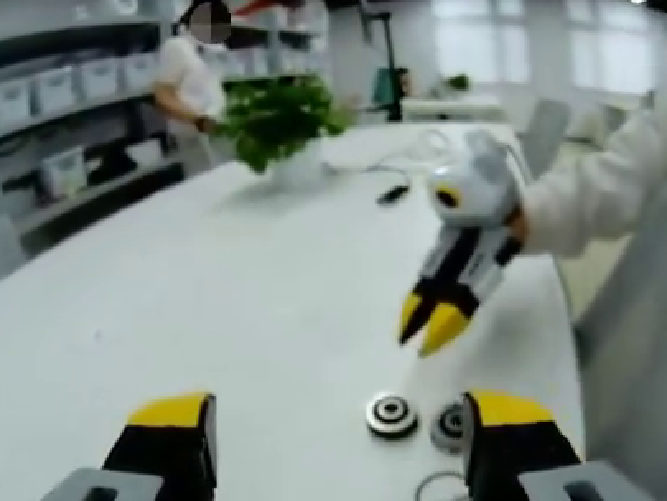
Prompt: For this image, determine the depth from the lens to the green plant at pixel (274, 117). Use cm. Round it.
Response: around 79 centimeters

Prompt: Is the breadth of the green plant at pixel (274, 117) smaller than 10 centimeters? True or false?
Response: false

